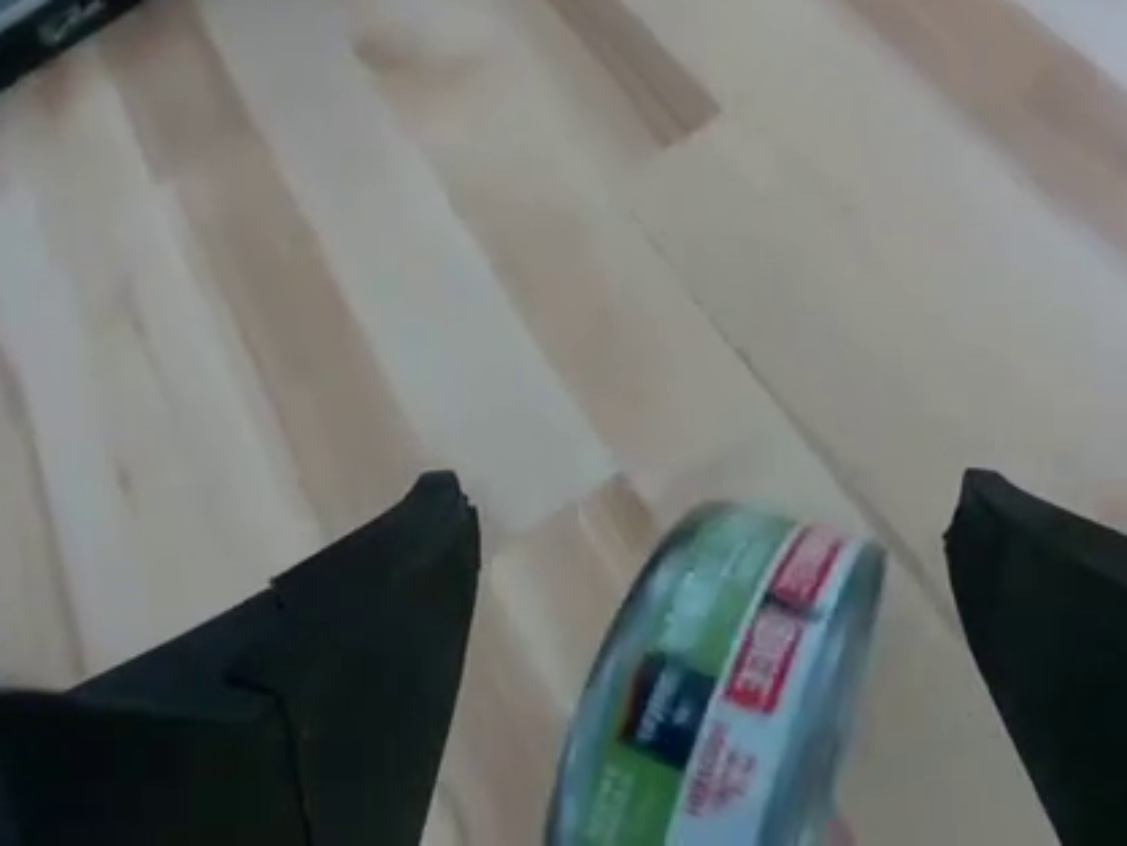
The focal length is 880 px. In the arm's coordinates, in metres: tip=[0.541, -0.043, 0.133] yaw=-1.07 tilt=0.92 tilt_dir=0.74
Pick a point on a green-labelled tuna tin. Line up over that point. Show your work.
Green-labelled tuna tin: at (709, 733)
Going straight down, the gripper lands at: (749, 578)
Gap right in the picture ≈ -0.007 m
Gap up in the picture ≈ -0.021 m
Picture right, in the arm's axes = (cos(yaw), sin(yaw)) = (cos(-1.07), sin(-1.07)) = (0.480, -0.877)
Picture up, in the arm's axes = (-sin(yaw), cos(yaw)) = (0.877, 0.480)
Move = gap right * picture right + gap up * picture up = -0.007 * (0.480, -0.877) + (-0.021) * (0.877, 0.480) = (-0.022, -0.004) m
Goal = tip + move = (0.541, -0.043) + (-0.022, -0.004) = (0.519, -0.047) m
Length of the move = sqrt((-0.022)^2 + (-0.004)^2) = 0.022 m
Lined up before moving (within 0.02 m)? 0.022 >= 0.02, so no
